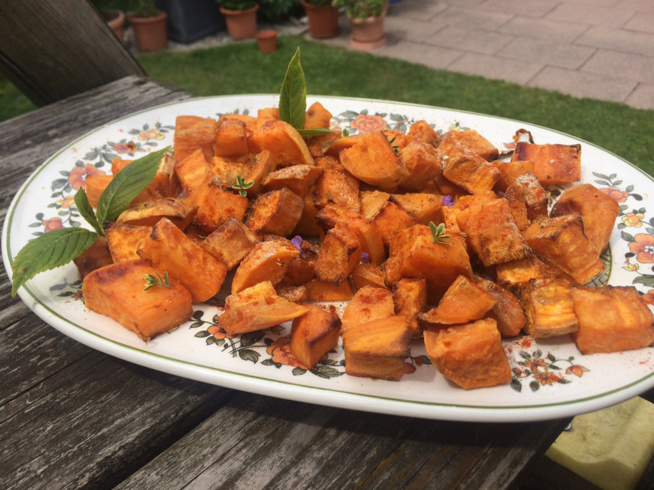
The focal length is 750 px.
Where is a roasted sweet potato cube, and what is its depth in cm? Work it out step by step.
Pixel: (135, 300)
Edges: (84, 281), (190, 315)
Size in pixels = sqrt((190 - 84)^2 + (315 - 281)^2) = 111 px
Real size ≈ 4.8 cm
Distance from the camera = focal length * real size / size in pixels = 750 * 4.8 / 111 = 32.4 cm
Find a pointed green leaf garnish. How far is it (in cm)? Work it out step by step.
Pixel: (49, 253)
Edges: (11, 275), (92, 231)
Size in pixels = sqrt((92 - 11)^2 + (275 - 231)^2) = 92 px
Real size ≈ 4.2 cm
Distance from the camera = focal length * real size / size in pixels = 750 * 4.2 / 92 = 34.2 cm
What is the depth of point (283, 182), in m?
0.364
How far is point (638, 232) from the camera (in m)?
0.357
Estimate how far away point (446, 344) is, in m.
0.290
